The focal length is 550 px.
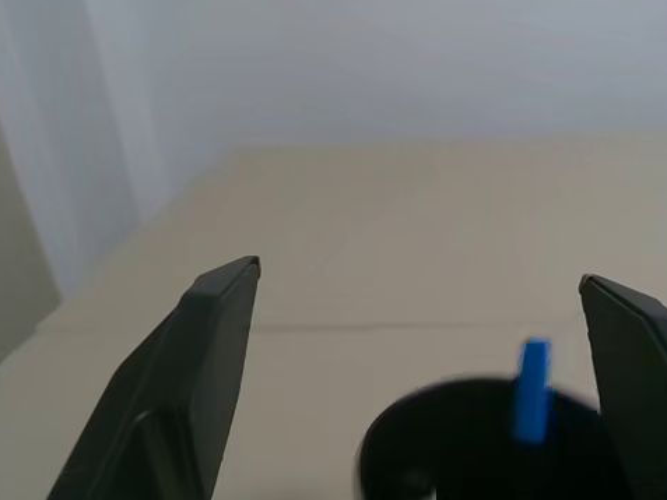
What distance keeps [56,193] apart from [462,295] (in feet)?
2.265

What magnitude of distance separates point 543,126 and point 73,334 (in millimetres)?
763

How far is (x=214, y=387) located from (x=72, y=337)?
43.8cm

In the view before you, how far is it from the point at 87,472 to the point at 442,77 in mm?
909

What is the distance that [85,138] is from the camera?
3.024 ft

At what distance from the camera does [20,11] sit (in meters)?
0.800

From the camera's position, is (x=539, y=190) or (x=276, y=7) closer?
(x=539, y=190)

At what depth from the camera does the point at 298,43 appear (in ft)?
3.016

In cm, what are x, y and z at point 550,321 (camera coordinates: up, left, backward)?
(-5.7, -17.0, -42.0)

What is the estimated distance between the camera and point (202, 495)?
0.290ft

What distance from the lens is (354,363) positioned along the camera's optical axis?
1.319 ft

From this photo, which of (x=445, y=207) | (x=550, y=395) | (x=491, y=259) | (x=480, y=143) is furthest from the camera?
(x=480, y=143)

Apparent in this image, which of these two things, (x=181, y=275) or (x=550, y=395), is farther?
(x=181, y=275)

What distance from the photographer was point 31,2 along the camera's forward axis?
2.671 feet

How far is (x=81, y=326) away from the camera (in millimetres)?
500

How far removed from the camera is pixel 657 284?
0.450m

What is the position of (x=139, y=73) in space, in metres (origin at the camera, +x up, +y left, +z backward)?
(0.308, 0.337, -0.983)

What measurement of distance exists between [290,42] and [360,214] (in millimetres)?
406

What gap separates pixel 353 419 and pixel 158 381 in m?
0.281

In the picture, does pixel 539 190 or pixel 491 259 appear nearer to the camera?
pixel 491 259

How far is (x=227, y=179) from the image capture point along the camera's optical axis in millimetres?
864

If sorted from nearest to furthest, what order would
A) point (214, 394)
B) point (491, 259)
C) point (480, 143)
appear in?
point (214, 394), point (491, 259), point (480, 143)

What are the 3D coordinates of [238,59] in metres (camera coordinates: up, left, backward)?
(0.323, 0.160, -0.946)
